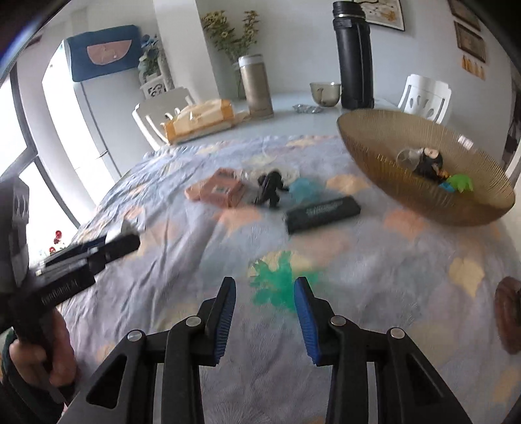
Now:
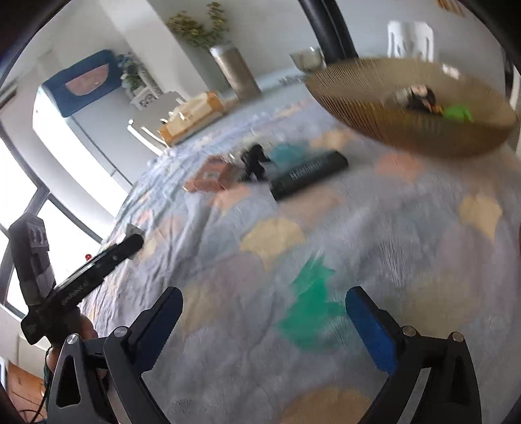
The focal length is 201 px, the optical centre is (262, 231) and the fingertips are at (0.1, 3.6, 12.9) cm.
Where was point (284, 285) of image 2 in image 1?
[294, 319]
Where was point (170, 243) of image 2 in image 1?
[164, 250]
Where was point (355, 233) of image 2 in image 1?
[363, 280]
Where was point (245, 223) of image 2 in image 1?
[254, 249]
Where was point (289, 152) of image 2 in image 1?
[307, 187]
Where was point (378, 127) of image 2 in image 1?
[392, 184]
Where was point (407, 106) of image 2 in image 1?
[417, 166]
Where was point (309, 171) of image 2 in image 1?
[325, 211]
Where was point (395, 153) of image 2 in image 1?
[402, 209]
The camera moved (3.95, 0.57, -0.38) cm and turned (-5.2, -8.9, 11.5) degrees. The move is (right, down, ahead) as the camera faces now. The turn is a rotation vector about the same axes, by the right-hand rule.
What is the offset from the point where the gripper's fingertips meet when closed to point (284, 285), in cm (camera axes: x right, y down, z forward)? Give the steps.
In image 1: (294, 319)
Lens distortion: small
Without the rotation = (294, 319) rotated by (5.2, 8.9, -11.5) degrees = (341, 290)
Shift in x = 341 − 284 = 57 px
Pixels from centre = 341 − 262 = 79 px
Depth = (focal length × move right − pixels from centre × move ahead) ÷ shift = (201 × 3.95 − 79 × (-0.38)) ÷ 57 = (793.95 − (-30.02)) ÷ 57 = 823.97 ÷ 57 = 14.5 cm
Right of the camera = (x − centre x) × depth ÷ focal length = (284 − 262) × 14.5 ÷ 201 = 1.6 cm
Down from the camera = (y − centre y) × depth ÷ focal length = (285 − 231) × 14.5 ÷ 201 = 3.9 cm
Offset = (right, down, depth) − fingertips = (1.6, 3.9, 14.5) − (0.1, 3.6, 12.9) = (1.5, 0.3, 1.6) cm
Would closing now pinch that exact spot? maybe
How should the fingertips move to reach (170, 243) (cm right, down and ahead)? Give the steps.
In image 1: (164, 250)
Lens distortion: small
Without the rotation = (164, 250) rotated by (5.2, 8.9, -11.5) degrees = (204, 246)
Shift in x = 204 − 170 = 34 px
Pixels from centre = 204 − 262 = -58 px
Depth = (focal length × move right − pixels from centre × move ahead) ÷ shift = (201 × 3.95 − (-58) × (-0.38)) ÷ 34 = (793.95 − 22.04) ÷ 34 = 771.91 ÷ 34 = 22.7 cm
Right of the camera ≈ -11.2 cm
Down from the camera ≈ 1.4 cm
Offset = (right, down, depth) − fingertips = (-11.2, 1.4, 22.7) − (0.1, 3.6, 12.9) = (-11.3, -2.2, 9.8) cm
Would closing now pinch that exact spot? no
